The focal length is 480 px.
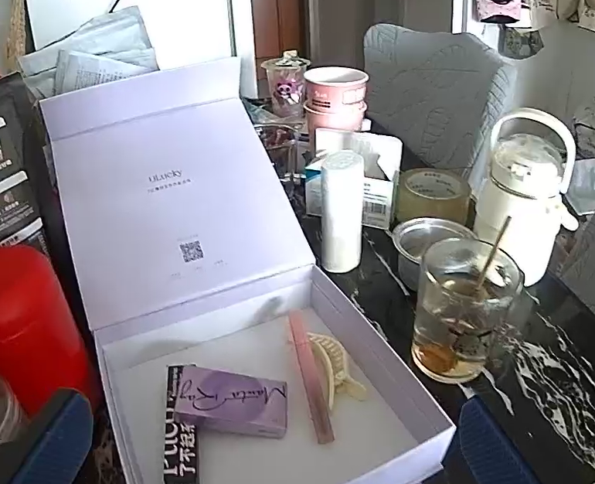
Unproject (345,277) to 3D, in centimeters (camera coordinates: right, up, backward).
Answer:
(5.5, -4.0, -53.9)

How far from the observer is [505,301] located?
340 mm

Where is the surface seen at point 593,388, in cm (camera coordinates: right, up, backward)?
(28.9, -13.8, -38.1)

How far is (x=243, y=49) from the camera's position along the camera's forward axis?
1.05 meters

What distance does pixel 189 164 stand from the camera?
0.48 meters

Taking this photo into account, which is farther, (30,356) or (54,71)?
(54,71)

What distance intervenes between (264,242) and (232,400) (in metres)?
0.16

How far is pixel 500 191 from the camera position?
18.19 inches

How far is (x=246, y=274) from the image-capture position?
17.37 inches

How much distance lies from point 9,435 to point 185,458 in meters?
0.13

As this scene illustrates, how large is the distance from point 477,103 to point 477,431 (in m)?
0.71

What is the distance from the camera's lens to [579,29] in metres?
1.89

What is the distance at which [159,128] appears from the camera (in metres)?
0.49

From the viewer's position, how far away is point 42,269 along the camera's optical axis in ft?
1.05

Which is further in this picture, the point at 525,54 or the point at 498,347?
the point at 525,54

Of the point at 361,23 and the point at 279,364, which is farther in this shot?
the point at 361,23

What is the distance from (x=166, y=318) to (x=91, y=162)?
0.610ft

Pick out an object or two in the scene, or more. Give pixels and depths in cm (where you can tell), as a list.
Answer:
- black packet [183, 450]: 32.7 cm
- tape roll [431, 195]
- red canister [15, 330]: 28.7 cm
- purple carton [231, 401]: 35.9 cm
- stirrer [494, 247]: 39.0 cm
- pink strip [311, 388]: 37.7 cm
